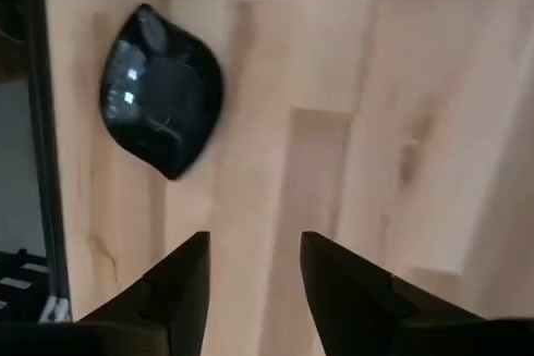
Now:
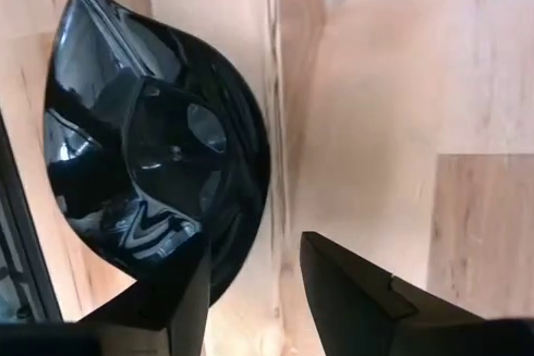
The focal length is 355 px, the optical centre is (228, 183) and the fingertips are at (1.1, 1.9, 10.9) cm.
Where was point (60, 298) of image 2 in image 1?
[63, 192]
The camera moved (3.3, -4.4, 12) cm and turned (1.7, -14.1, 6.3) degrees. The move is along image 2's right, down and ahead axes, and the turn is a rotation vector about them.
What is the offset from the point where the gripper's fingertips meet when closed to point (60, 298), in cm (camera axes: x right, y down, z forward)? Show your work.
Match in image 1: (63, 192)
Lens distortion: small
Without the rotation = (63, 192) rotated by (-1.7, 14.1, -6.3) degrees = (162, 214)
Parallax in x = 162 - 60 = 102 px
Pixels from centre = 162 - 228 = -66 px
Depth = (focal length * move right - pixels from centre * move ahead) / parallax = (355 * 3.3 - (-66) * 12) / 102 = (1171.5 - (-792)) / 102 = 1963.5 / 102 = 19.2 cm
Right of the camera = (x - centre x) * depth / focal length = (60 - 228) * 19.2 / 355 = -9.1 cm
Down from the camera = (y - centre y) * depth / focal length = (298 - 183) * 19.2 / 355 = 6.2 cm
Offset = (right, down, depth) - fingertips = (-9.1, 6.2, 19.2) - (1.1, 1.9, 10.9) = (-10.2, 4.3, 8.3) cm
Would the fingertips close on that exact spot? no
